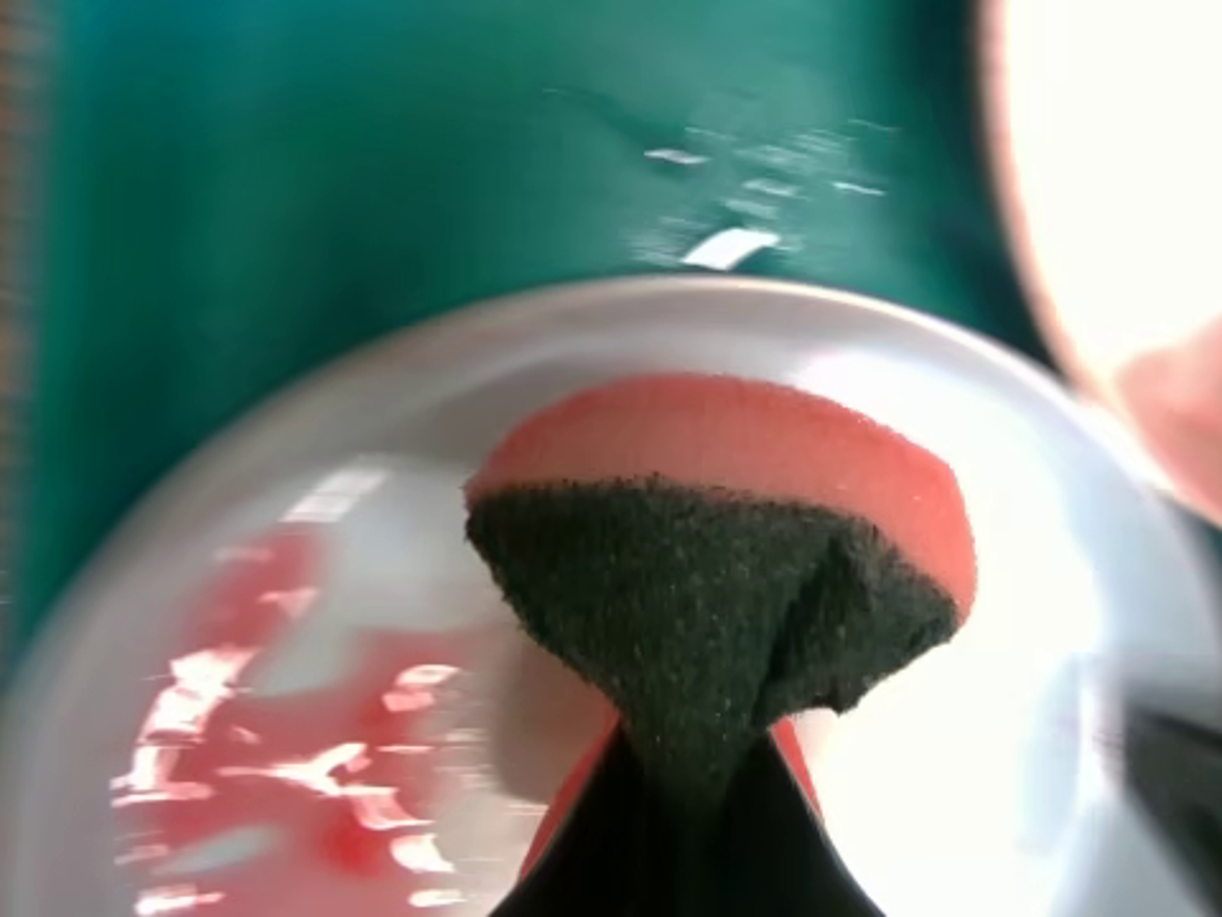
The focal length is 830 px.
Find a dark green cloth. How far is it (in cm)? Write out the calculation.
Position in the image: (324, 166)
Opposite edges: (23, 336), (978, 137)
Size in the image = √((978 − 23)² + (336 − 137)²) = 976 px
True size ≈ 13.7 cm
Distance = focal length × true size / size in the image = 830 × 13.7 / 976 = 11.7 cm
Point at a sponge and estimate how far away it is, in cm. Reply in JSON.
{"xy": [721, 538], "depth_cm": 7.5}
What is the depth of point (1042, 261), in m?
0.125
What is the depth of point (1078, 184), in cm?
12.1
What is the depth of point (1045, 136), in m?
0.119
